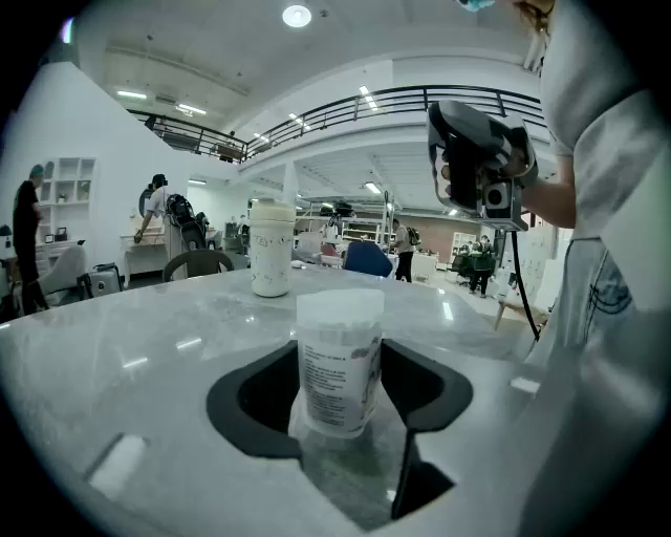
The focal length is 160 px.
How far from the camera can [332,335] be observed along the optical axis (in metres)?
0.073

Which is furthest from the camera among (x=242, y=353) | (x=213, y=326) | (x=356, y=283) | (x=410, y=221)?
(x=410, y=221)

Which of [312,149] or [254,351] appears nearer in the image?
[254,351]

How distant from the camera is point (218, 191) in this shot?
4.201 metres

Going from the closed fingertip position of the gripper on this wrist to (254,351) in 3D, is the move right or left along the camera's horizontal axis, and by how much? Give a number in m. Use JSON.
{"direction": "left", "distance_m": 0.104}

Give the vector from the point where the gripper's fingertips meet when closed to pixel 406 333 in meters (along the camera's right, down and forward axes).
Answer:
(0.097, 0.052, 0.113)

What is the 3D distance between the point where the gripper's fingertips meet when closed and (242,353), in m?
0.129

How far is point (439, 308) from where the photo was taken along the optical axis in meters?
0.319

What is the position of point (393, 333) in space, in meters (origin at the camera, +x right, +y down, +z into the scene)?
(0.084, 0.103, 0.222)

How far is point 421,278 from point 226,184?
7.240 m

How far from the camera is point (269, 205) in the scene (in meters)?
0.257

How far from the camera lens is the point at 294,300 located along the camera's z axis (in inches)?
11.89

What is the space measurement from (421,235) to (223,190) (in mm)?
7714

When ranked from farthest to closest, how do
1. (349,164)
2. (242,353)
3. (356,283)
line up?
(349,164) > (356,283) > (242,353)

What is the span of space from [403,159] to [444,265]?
4.865 m

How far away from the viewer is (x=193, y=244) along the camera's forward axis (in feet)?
5.184

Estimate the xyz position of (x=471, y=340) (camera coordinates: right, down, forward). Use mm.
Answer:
(215, 122, 198)

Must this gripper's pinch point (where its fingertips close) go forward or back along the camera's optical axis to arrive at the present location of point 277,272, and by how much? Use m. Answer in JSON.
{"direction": "forward", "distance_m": 0.186}

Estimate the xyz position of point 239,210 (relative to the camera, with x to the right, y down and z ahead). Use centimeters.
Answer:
(-352.6, -196.2, 497.7)

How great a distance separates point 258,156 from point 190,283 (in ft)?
14.688

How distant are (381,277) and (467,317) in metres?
0.317

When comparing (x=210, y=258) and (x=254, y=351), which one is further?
(x=210, y=258)

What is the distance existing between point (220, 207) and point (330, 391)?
6177mm

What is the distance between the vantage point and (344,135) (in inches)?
90.59

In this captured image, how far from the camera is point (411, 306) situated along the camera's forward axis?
323mm

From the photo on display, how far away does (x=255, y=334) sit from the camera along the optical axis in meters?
0.187
